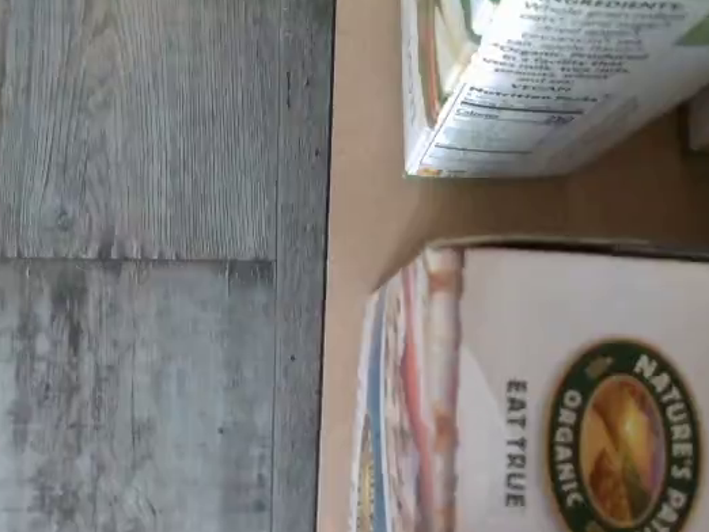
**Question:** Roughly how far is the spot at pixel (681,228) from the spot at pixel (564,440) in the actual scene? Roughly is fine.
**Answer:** 24 centimetres.

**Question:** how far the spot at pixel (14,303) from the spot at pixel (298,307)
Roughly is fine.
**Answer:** 13 centimetres.

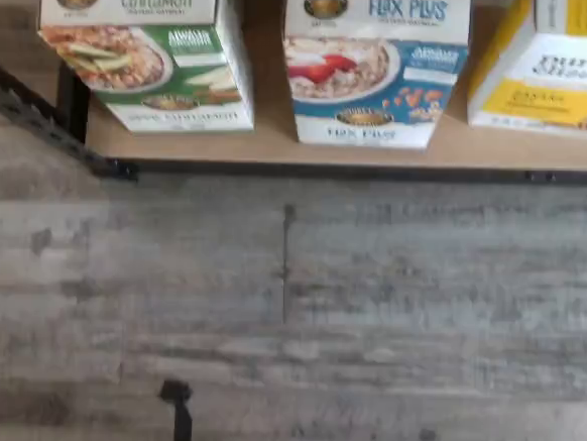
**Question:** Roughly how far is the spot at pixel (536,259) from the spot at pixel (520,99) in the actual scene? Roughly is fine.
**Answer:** 21 centimetres.

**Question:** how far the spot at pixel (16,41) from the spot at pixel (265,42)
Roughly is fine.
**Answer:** 32 centimetres.

